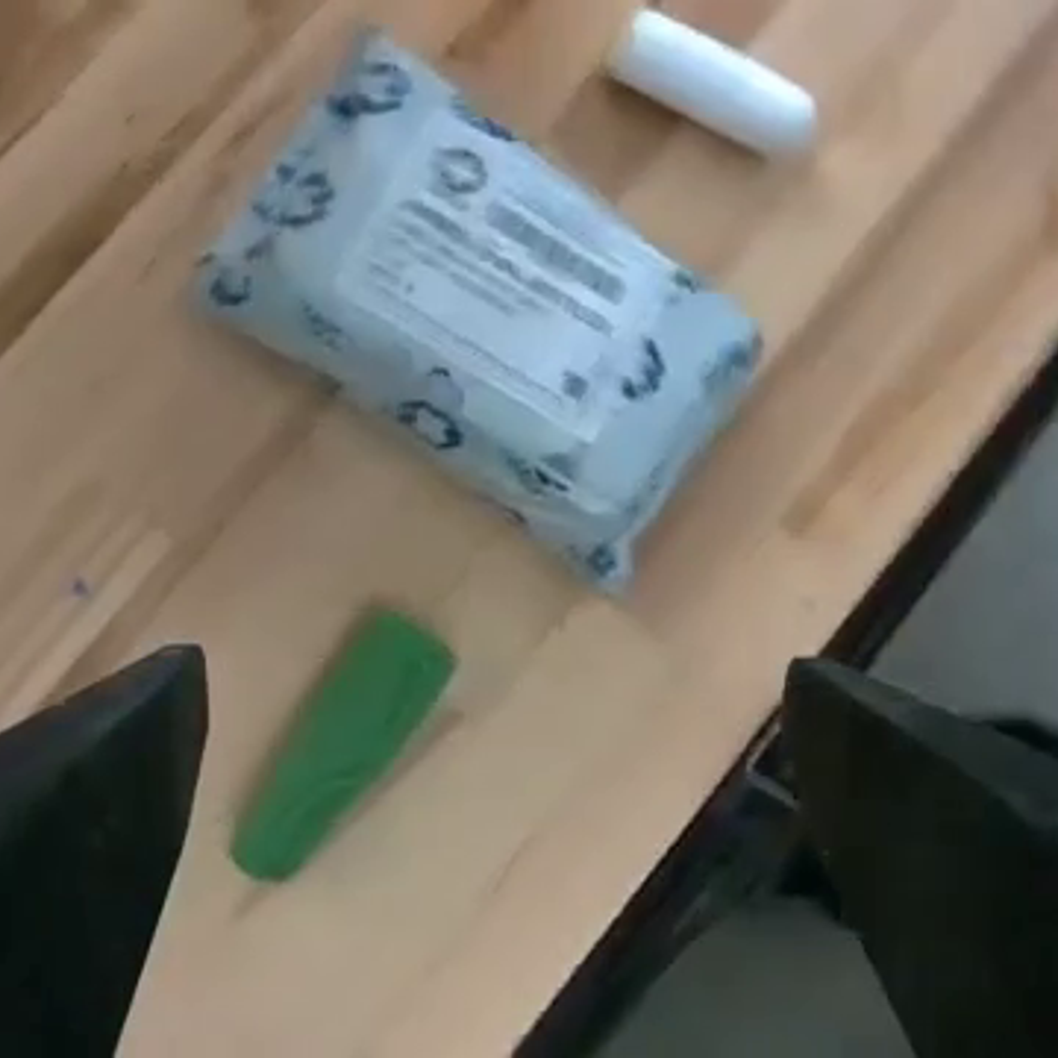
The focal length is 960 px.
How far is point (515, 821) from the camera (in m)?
0.377
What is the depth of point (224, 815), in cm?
35.5
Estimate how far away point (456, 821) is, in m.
0.372
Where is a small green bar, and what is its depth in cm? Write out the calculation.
Position in the image: (345, 745)
Opposite edges: (253, 874), (422, 623)
Size in the image = √((422 − 253)² + (874 − 623)²) = 303 px
Actual size ≈ 10.5 cm
Distance from the camera = focal length × actual size ÷ size in the image = 960 × 10.5 ÷ 303 = 33.3 cm
